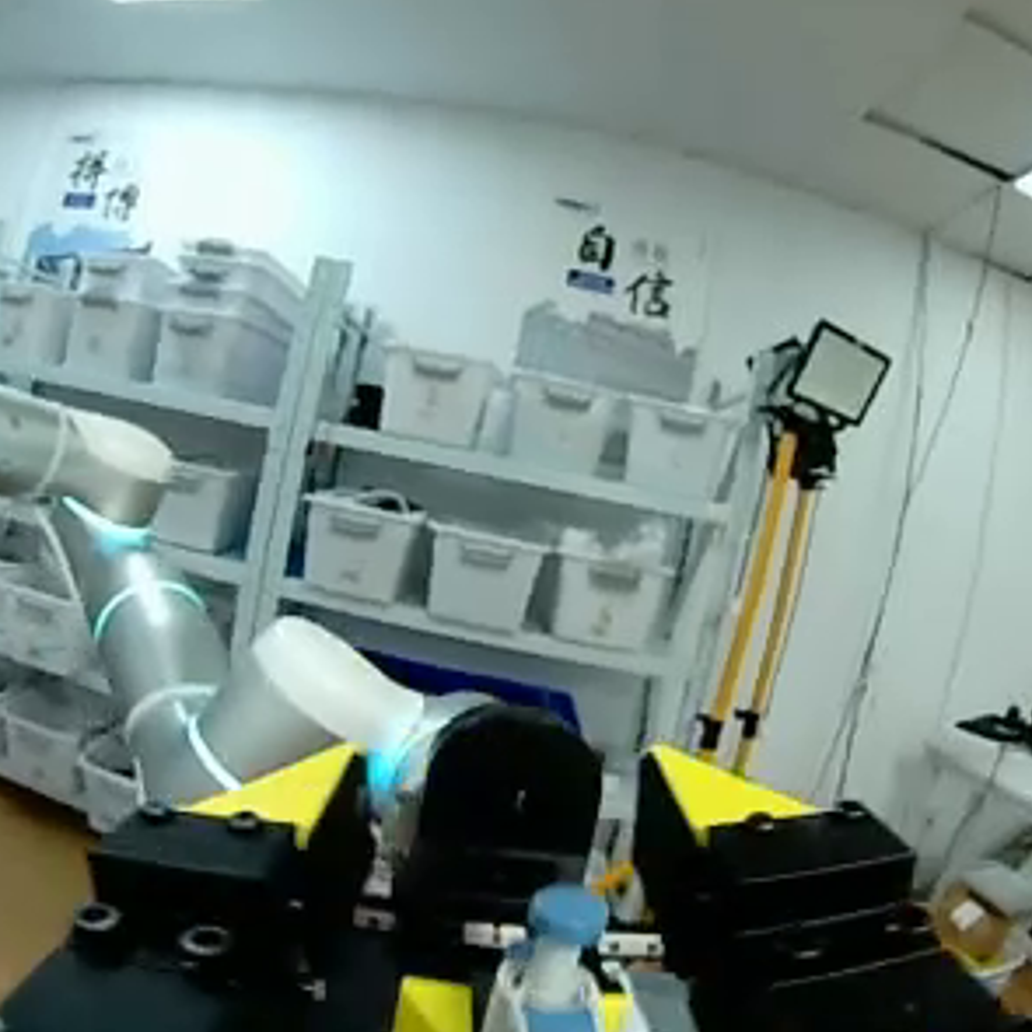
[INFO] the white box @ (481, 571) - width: 0.25 m
